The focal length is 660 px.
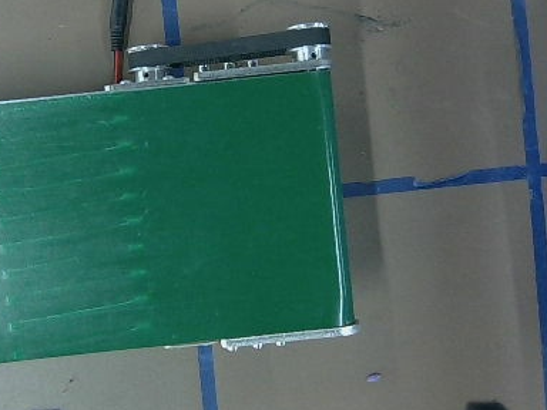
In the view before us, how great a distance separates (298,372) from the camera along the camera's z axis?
1.522ft

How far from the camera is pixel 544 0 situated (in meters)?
0.466

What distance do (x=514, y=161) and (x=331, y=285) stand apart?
0.174m

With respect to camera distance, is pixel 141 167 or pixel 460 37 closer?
pixel 141 167

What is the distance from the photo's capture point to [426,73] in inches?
18.09

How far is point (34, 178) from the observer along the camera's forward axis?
1.198 feet

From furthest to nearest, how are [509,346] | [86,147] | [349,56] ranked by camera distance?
[509,346] → [349,56] → [86,147]

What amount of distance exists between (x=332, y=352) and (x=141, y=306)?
0.153m

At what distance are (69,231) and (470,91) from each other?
285 millimetres

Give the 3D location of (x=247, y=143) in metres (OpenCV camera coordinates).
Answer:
(-0.015, -0.036, 0.379)

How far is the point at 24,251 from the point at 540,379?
1.189 ft

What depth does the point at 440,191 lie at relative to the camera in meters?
0.467

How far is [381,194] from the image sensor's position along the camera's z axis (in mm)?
462

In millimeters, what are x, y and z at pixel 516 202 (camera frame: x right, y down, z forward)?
(168, -2, 475)

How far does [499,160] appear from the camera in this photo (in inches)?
18.54

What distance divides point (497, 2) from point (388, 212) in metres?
0.164

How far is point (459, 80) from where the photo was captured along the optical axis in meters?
0.463

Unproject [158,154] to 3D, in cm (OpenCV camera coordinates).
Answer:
(-6.6, -2.9, 37.3)

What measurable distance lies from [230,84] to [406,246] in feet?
0.586

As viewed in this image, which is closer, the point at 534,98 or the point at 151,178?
the point at 151,178

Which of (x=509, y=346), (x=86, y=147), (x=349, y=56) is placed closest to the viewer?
(x=86, y=147)

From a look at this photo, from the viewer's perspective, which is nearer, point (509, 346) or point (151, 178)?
point (151, 178)

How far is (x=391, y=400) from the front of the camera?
0.474 meters
